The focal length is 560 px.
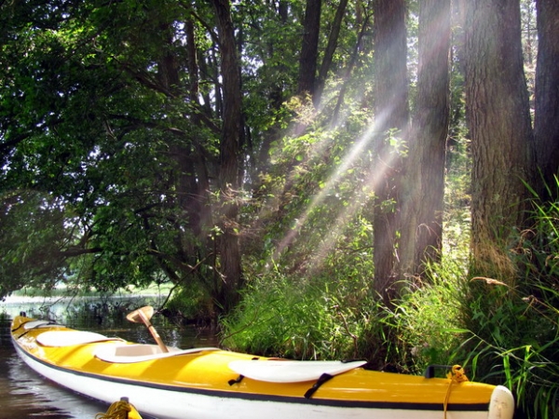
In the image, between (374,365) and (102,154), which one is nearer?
(374,365)

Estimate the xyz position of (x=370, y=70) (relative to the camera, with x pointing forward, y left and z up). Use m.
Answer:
(12.30, -2.01, 3.08)

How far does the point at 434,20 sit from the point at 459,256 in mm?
2399

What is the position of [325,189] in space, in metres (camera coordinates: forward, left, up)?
(6.44, -0.53, 0.23)

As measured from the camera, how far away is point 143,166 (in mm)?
10820

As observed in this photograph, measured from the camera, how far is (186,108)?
11.9 meters

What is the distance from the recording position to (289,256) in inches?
312

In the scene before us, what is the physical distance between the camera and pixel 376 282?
5.94 meters

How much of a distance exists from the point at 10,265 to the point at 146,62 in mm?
5350

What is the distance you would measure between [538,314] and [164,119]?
9.57 meters

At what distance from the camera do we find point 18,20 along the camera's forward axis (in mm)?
10594

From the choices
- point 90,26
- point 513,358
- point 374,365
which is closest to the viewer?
point 513,358

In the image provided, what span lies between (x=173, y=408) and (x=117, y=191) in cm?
717

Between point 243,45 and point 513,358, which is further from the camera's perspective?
point 243,45

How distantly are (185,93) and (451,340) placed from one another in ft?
32.1

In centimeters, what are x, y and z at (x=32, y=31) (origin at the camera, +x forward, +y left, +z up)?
(1004, 446, 322)

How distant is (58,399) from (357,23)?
12012 millimetres

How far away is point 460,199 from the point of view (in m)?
7.28

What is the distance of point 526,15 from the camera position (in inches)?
726

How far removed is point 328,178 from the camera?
638 centimetres

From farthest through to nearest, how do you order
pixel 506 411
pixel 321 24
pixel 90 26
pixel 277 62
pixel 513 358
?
pixel 321 24 → pixel 277 62 → pixel 90 26 → pixel 513 358 → pixel 506 411

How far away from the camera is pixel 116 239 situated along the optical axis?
10328mm

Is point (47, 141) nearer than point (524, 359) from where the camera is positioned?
No
